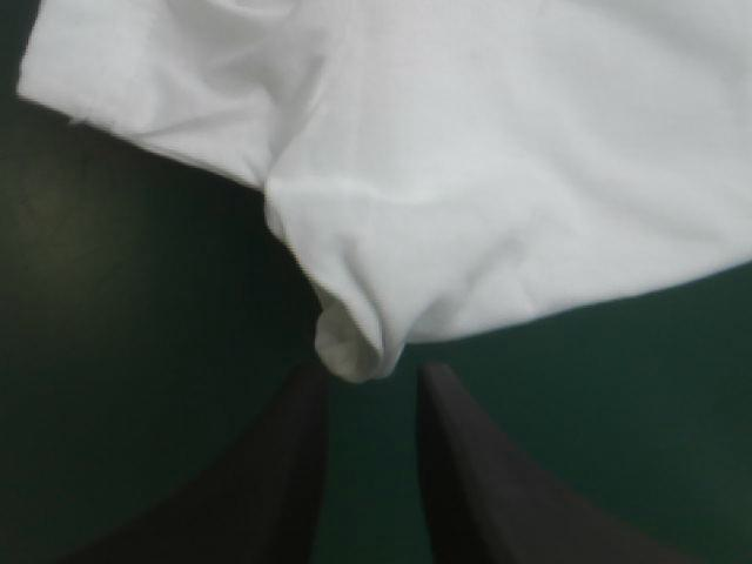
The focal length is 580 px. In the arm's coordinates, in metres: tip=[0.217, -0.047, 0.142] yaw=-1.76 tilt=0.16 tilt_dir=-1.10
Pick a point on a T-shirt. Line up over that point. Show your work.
T-shirt: pixel (351, 342)
Spot straight below the gripper: (355, 324)
Offset right in the picture ≈ 0.000 m
Offset up in the picture ≈ -0.008 m
Picture right, in the arm's axes = (cos(yaw), sin(yaw)) = (cos(-1.76), sin(-1.76)) = (-0.188, -0.982)
Picture up, in the arm's axes = (-sin(yaw), cos(yaw)) = (0.982, -0.188)
Move = offset right × picture right + offset up × picture up = 0.000 × (-0.188, -0.982) + (-0.008) × (0.982, -0.188) = (-0.008, 0.002) m
Goal = tip + move = (0.217, -0.047) + (-0.008, 0.002) = (0.209, -0.045) m
Distance to move = √((-0.008)² + 0.002²) = 0.008 m
Already lined up (within 0.02 m)? 0.008 < 0.02, so yes
